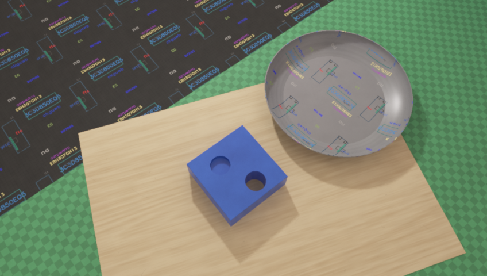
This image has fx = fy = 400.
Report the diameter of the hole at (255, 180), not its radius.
3.0cm

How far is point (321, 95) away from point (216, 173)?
22.8cm

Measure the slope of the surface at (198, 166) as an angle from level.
0 degrees

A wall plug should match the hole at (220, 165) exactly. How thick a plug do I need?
2.9cm

